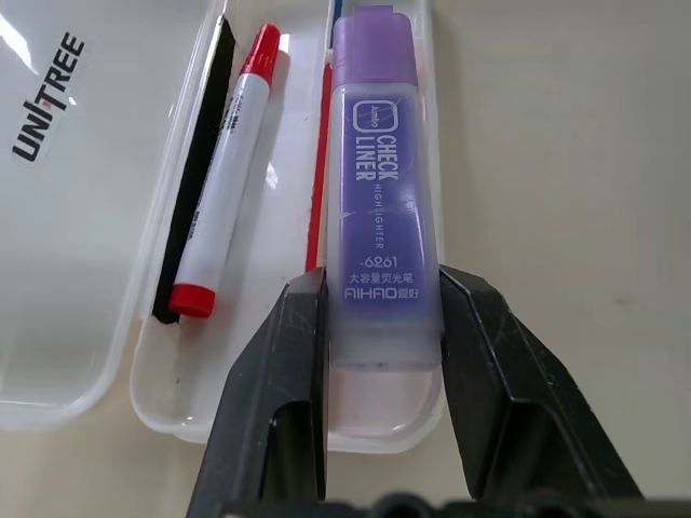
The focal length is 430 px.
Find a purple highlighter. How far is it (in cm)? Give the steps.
Location: (384, 205)
Opposite edges: (329, 191), (427, 187)
Size in pixels = sqrt((427 - 329)^2 + (191 - 187)^2) = 98 px
Real size: about 2.4 cm
Depth = focal length * real size / size in pixels = 430 * 2.4 / 98 = 10.5 cm
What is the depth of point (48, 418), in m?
0.11
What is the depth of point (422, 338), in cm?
8.7
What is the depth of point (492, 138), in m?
0.15
